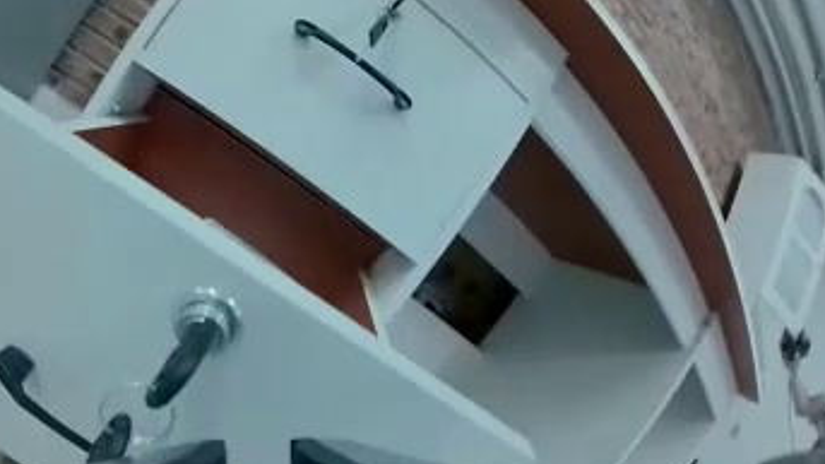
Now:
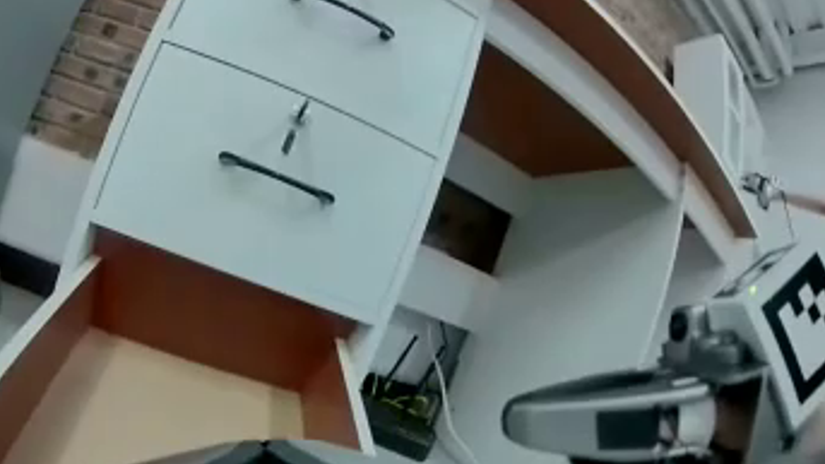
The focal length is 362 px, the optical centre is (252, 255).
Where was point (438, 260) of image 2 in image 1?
[425, 318]
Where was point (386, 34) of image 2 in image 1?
[401, 103]
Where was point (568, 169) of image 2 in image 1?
[593, 266]
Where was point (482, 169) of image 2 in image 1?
[501, 234]
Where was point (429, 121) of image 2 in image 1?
[421, 216]
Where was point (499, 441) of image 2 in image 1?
out of view
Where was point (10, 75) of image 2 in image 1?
[29, 27]
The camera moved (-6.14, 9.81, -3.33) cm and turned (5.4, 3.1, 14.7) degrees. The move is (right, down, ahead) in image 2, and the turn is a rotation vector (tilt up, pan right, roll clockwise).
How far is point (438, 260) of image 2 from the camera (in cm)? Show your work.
Same point in image 1: (425, 318)
Lens distortion: too large to triangulate
Depth ≈ 78.0 cm
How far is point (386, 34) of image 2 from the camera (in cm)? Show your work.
Same point in image 1: (401, 103)
Lens distortion: too large to triangulate
Depth ≈ 31.8 cm
